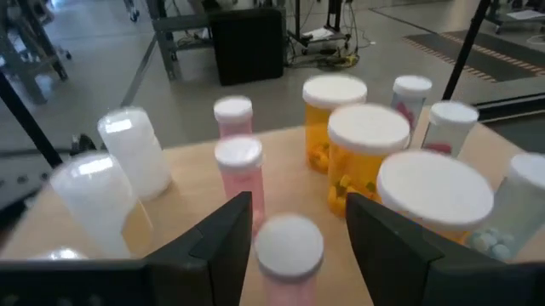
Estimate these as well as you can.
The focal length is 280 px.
Tell me whether the surface at (247, 77) is closer to the camera than the surface at (165, 167). -> No.
Tell me whether the surface at (261, 24) is closer to the camera than the surface at (97, 63). -> Yes.
Tell me whether the surface at (76, 73) is closer to the camera than the surface at (192, 172). -> No.
